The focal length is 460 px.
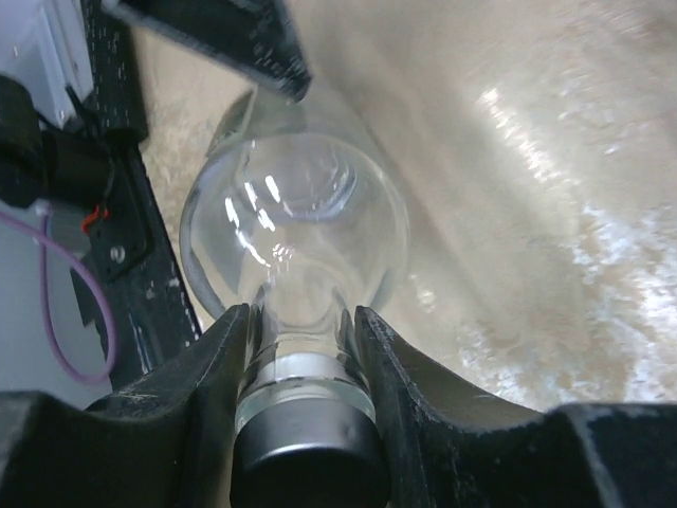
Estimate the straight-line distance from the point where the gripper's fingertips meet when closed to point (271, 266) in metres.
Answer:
0.027

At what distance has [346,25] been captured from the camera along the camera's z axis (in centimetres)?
32.7

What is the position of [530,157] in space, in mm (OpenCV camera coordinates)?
(104, -53, 258)

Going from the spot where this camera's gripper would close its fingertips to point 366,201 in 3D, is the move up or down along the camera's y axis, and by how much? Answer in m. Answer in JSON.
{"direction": "up", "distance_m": 0.046}

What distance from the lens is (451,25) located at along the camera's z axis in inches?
11.38

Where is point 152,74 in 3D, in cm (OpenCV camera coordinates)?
(-17.8, -17.2, 43.0)

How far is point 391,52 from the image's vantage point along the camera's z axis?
12.10 inches

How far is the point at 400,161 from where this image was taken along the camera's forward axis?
0.295 metres

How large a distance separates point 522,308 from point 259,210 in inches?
6.47

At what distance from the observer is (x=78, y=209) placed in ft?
1.346

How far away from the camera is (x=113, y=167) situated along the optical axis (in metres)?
0.413

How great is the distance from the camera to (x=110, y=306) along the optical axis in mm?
407

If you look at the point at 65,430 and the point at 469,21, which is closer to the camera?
the point at 65,430

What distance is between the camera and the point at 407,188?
0.290m

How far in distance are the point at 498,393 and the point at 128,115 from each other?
37.3 centimetres

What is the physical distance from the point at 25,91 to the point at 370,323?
1.191ft

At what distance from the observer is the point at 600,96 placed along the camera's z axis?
0.245m

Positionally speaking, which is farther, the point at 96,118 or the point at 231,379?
the point at 96,118

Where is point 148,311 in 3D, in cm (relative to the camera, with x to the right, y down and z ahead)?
(-16.5, 5.0, 38.7)

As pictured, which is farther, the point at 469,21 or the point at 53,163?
the point at 53,163

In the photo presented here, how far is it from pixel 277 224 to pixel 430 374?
0.248 ft

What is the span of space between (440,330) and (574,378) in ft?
0.233

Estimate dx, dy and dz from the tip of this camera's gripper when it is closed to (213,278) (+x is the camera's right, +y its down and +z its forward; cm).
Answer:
(-3.3, -1.9, 1.2)

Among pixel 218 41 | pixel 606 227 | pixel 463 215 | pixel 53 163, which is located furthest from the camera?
pixel 53 163

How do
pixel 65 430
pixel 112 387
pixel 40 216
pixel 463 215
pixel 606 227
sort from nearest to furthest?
pixel 65 430
pixel 606 227
pixel 463 215
pixel 112 387
pixel 40 216

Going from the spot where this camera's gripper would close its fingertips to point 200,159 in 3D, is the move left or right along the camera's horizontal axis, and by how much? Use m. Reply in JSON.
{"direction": "left", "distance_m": 0.106}

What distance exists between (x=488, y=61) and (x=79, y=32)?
457mm
